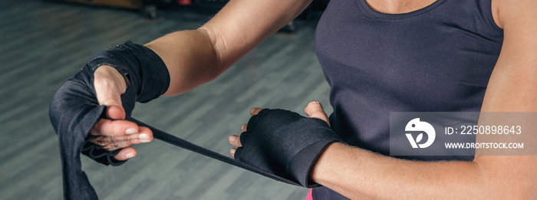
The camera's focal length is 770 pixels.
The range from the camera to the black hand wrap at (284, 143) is 106.8 cm.
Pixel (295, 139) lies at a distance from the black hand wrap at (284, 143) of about 2.1 cm.
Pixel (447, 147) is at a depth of 106.1 cm.
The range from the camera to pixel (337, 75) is 112.2 cm.
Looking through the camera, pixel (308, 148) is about 103.1 cm away.
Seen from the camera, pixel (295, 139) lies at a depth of 105.5 cm.
